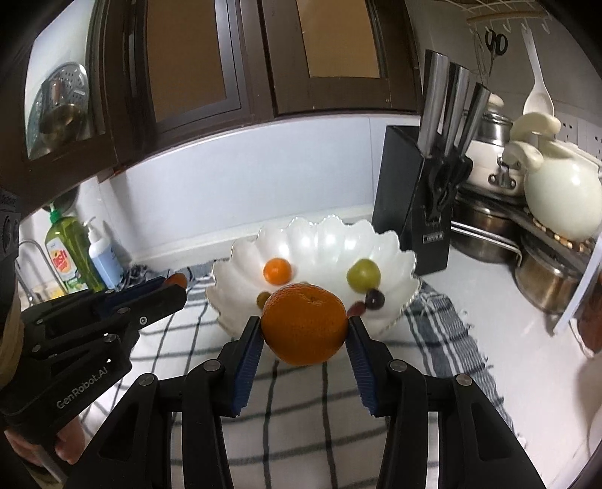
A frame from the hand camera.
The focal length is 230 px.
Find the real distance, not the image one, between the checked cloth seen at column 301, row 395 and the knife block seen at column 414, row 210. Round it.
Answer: 28 cm.
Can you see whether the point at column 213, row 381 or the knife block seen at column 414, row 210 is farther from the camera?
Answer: The knife block seen at column 414, row 210.
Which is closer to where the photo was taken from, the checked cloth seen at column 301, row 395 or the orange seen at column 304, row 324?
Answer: The orange.
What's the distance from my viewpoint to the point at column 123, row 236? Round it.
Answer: 42 cm.
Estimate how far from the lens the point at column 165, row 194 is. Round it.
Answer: 39 cm.
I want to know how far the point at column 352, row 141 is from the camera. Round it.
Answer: 40 cm.
